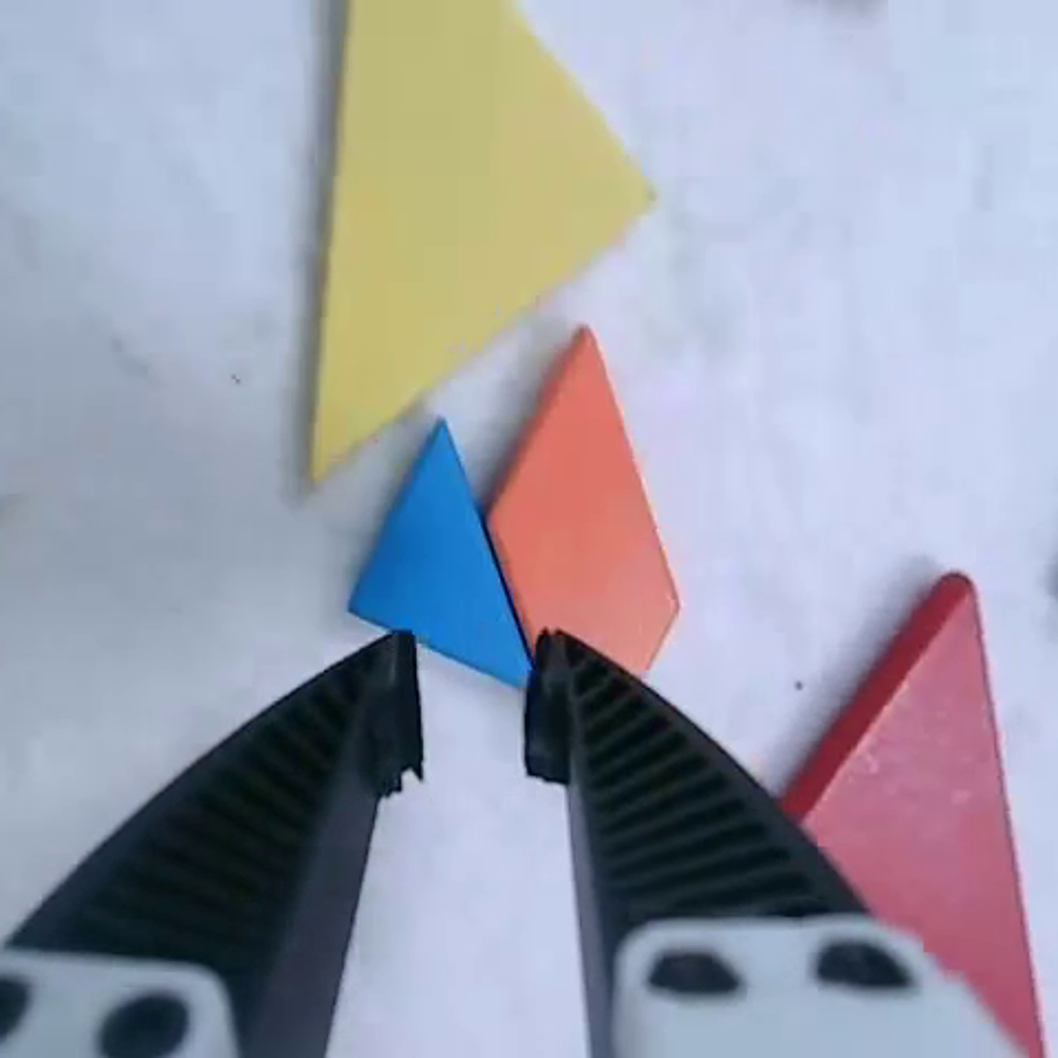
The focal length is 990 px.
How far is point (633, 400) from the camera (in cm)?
15.4
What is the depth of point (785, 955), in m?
0.074
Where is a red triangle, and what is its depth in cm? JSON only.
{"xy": [929, 796], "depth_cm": 15.6}
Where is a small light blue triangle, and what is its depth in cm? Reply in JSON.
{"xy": [439, 569], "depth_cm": 15.2}
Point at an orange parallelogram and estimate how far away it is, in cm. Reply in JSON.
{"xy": [580, 519], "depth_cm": 15.1}
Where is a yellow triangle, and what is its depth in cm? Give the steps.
Location: (446, 210)
Endpoints: (321, 235), (600, 252)
Span in pixels = √((600 − 321)² + (252 − 235)²) = 280 px
Real span ≈ 4.1 cm
Distance = focal length × real span / span in pixels = 990 × 4.1 / 280 = 14.5 cm
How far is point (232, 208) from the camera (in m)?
0.151
